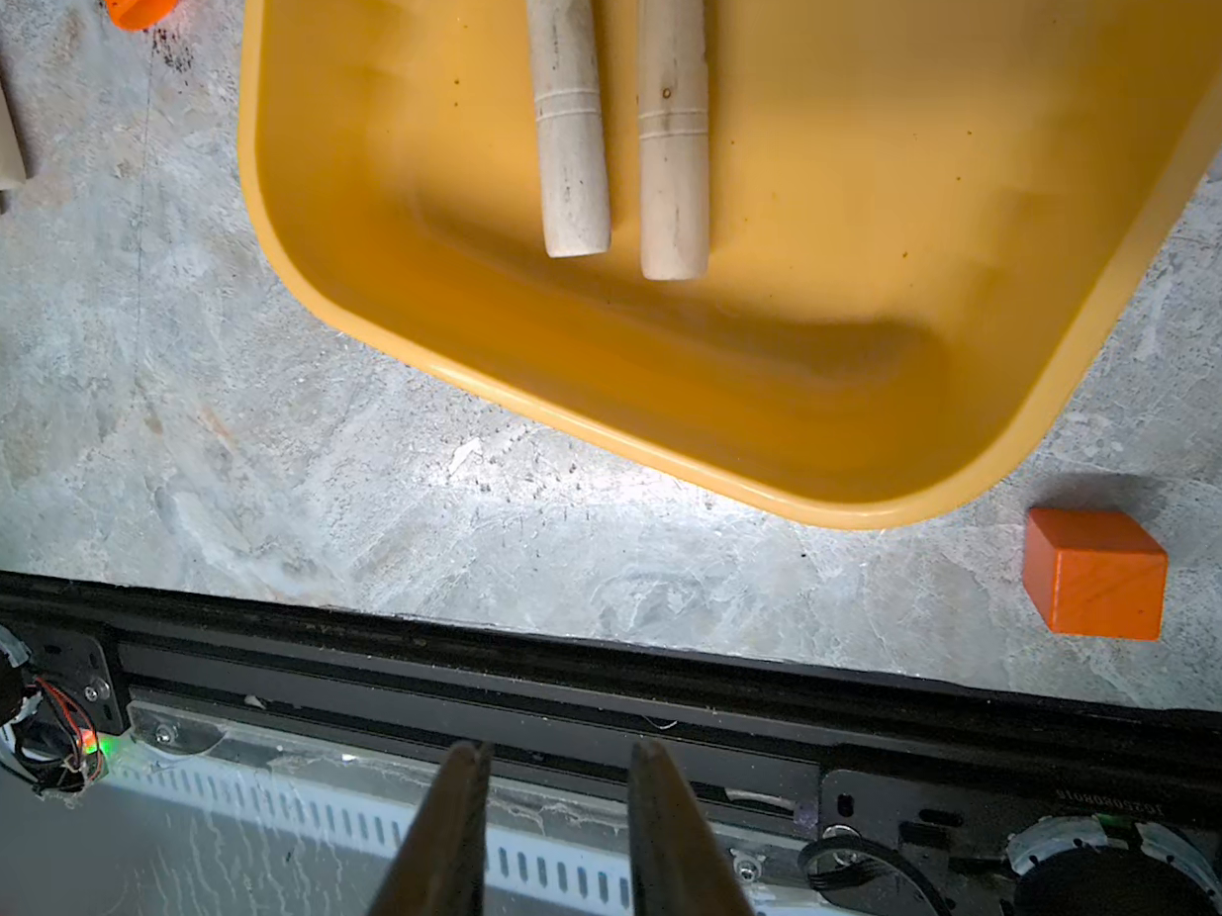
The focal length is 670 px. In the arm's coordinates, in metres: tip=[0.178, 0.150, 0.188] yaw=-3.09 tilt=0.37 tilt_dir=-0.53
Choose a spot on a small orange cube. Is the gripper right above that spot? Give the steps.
Small orange cube: at (1096, 561)
Going straight down, the gripper lands at: (666, 481)
Error right in the picture: about 0.129 m
Error up in the picture: about -0.027 m
Picture right, in the arm's axes = (cos(yaw), sin(yaw)) = (cos(-3.09), sin(-3.09)) = (-0.999, -0.052)
Picture up, in the arm's axes = (-sin(yaw), cos(yaw)) = (0.052, -0.999)
Move = error right * picture right + error up * picture up = 0.129 * (-0.999, -0.052) + (-0.027) * (0.052, -0.999) = (-0.130, 0.020) m
New position = tip + move = (0.178, 0.150) + (-0.130, 0.020) = (0.048, 0.170) m
Length of the move = sqrt((-0.130)^2 + 0.020^2) = 0.132 m
Lined up (within 0.02 m)? 0.132 >= 0.02, so no
